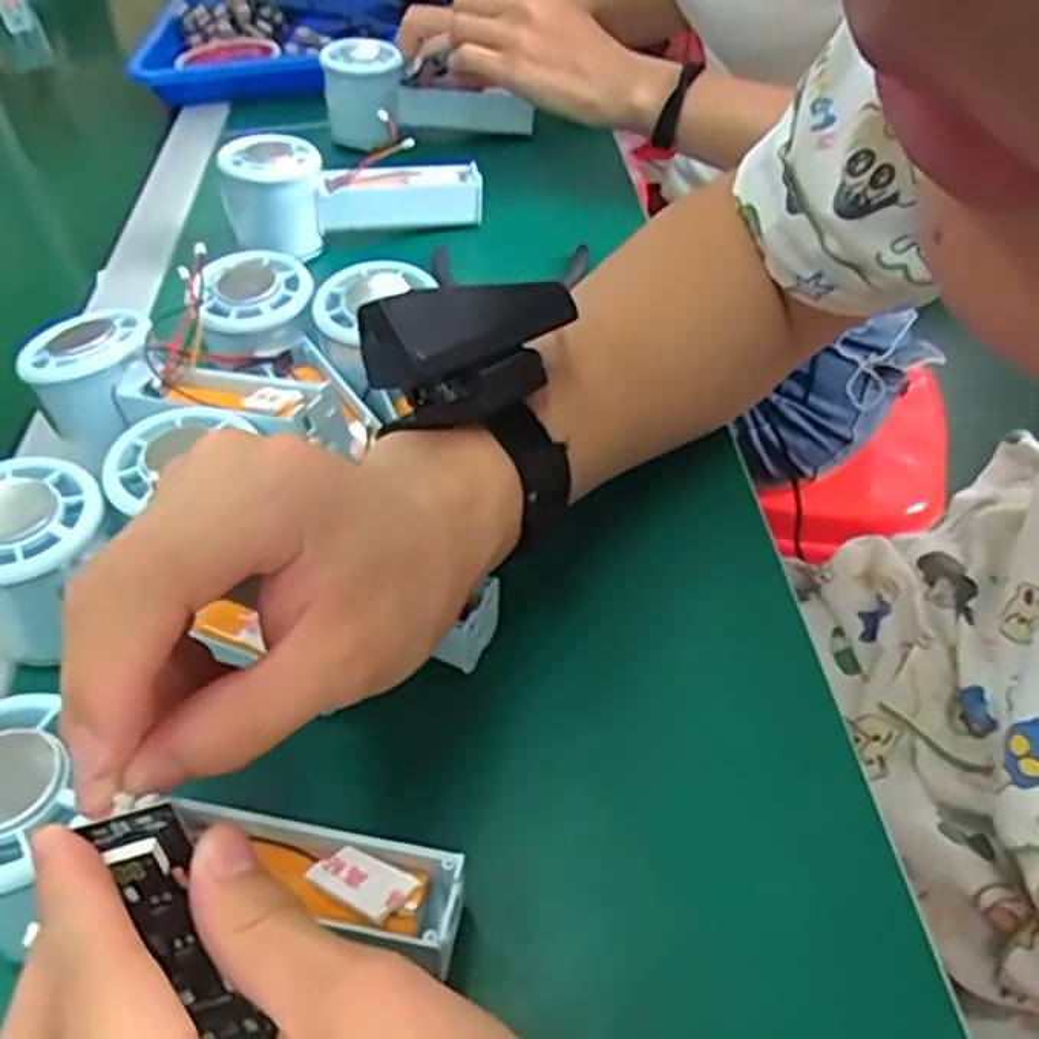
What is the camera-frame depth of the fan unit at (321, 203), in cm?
56.2
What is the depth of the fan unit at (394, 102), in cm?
65.4
